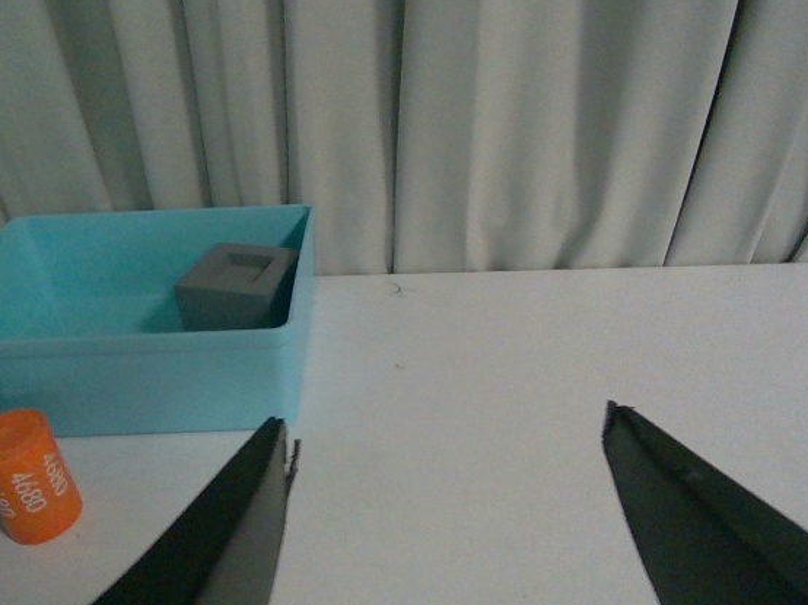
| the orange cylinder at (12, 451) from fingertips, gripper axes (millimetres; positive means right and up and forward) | -229, -189, +179 |
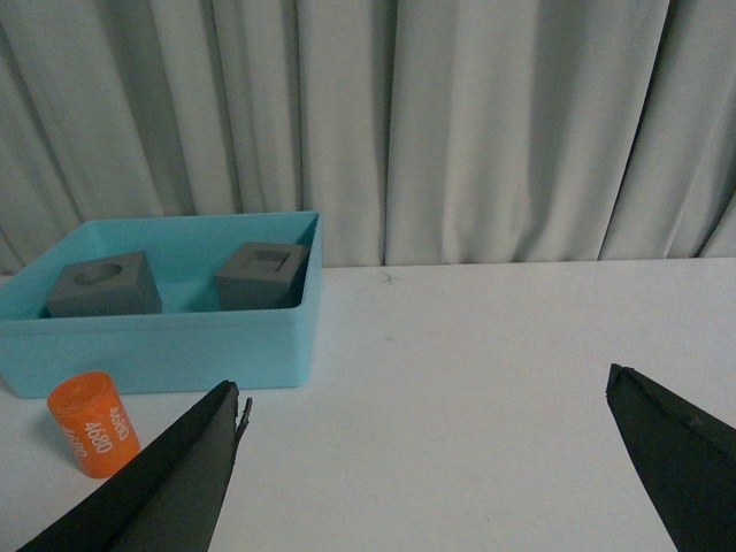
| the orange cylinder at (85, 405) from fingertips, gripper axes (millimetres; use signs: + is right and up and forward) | -227, -189, +179 |
